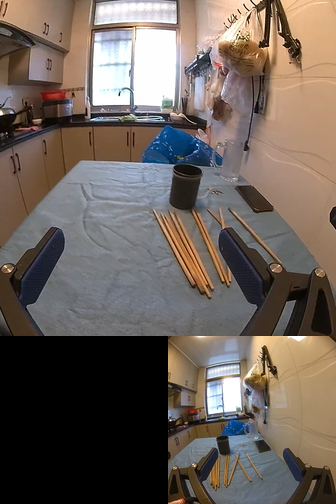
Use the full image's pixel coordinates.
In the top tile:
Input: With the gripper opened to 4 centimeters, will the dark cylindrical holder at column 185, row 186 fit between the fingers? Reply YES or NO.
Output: NO.
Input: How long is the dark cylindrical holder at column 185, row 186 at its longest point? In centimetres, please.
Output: Approx. 12.6 centimeters.
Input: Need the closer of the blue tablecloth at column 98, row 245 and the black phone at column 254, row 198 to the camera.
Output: The blue tablecloth.
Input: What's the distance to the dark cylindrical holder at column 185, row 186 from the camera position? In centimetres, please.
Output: Approx. 44.2 centimeters.
